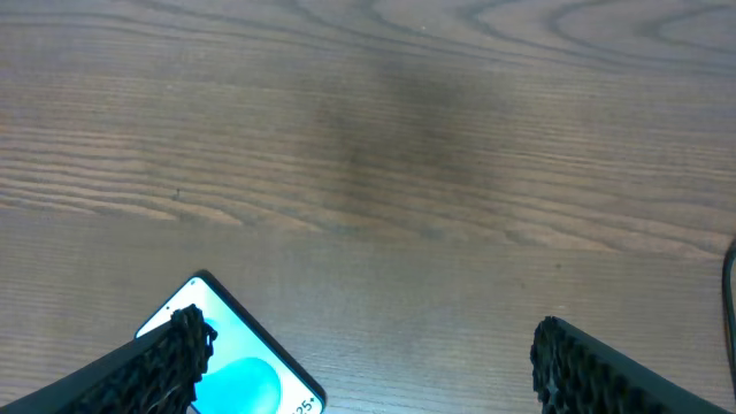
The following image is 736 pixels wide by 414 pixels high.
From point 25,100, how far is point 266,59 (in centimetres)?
24.0

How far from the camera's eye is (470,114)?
37.4cm

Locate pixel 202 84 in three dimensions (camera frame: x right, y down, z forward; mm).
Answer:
(-170, -124, 376)

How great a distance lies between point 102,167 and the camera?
35.2cm

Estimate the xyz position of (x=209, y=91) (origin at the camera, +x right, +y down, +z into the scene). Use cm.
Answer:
(-16.2, -11.7, 37.5)

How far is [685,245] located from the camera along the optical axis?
0.345m

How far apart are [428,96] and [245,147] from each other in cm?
18.8

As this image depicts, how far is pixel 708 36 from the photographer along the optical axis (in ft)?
1.326

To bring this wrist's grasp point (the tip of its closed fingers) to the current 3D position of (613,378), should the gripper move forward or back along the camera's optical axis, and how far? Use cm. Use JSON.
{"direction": "back", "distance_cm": 2.4}

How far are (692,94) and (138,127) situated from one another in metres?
0.565

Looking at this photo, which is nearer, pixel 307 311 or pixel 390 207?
pixel 307 311

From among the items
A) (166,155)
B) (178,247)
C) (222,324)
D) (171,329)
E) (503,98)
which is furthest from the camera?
(503,98)

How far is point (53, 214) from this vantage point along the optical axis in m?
0.339

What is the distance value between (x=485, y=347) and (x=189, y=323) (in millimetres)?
281

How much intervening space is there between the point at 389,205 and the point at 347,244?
0.173 ft

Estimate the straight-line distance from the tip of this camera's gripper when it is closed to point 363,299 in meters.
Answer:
0.236

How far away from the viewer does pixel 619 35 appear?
0.402 metres

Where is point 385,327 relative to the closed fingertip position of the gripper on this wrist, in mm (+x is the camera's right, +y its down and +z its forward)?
(14, 69, 226)

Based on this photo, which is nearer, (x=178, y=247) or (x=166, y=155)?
(x=178, y=247)

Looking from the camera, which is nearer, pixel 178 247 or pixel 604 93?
pixel 178 247

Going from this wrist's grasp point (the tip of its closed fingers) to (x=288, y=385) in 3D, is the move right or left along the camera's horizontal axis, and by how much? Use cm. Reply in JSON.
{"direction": "left", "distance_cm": 6.6}

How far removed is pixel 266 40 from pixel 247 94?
0.066 m

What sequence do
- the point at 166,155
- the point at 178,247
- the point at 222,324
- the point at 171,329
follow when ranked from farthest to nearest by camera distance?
the point at 166,155 → the point at 178,247 → the point at 222,324 → the point at 171,329

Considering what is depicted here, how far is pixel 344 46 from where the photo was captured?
0.391 m

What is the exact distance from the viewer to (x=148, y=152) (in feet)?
1.170

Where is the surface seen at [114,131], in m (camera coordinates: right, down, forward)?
(-0.251, -0.074, 0.361)

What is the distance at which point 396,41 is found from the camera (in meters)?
0.394
